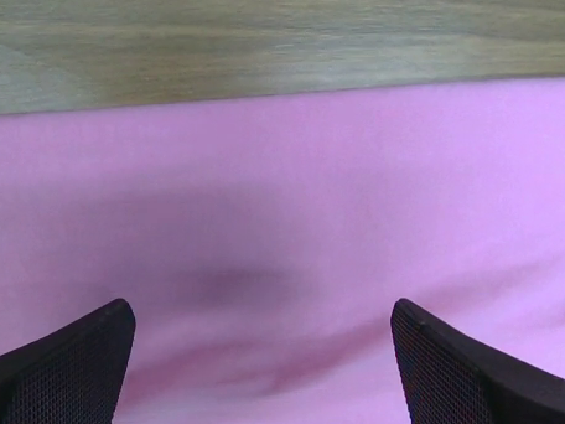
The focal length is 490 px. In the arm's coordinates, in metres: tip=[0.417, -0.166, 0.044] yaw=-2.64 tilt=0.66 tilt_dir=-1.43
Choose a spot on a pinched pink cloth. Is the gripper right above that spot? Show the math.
Pinched pink cloth: at (260, 229)
Going straight down, the gripper lands at: (239, 278)
Gap right in the picture ~ 0.008 m
Gap up in the picture ~ 0.018 m
Picture right, in the arm's axes = (cos(yaw), sin(yaw)) = (cos(-2.64), sin(-2.64)) = (-0.877, -0.481)
Picture up, in the arm's axes = (-sin(yaw), cos(yaw)) = (0.481, -0.877)
Move = gap right * picture right + gap up * picture up = 0.008 * (-0.877, -0.481) + 0.018 * (0.481, -0.877) = (0.002, -0.020) m
Target = tip + move = (0.417, -0.166) + (0.002, -0.020) = (0.419, -0.186) m
Distance to move = sqrt(0.002**2 + (-0.020)**2) = 0.02010 m
Lined up (within 0.02 m)? 0.02010 >= 0.02, so no
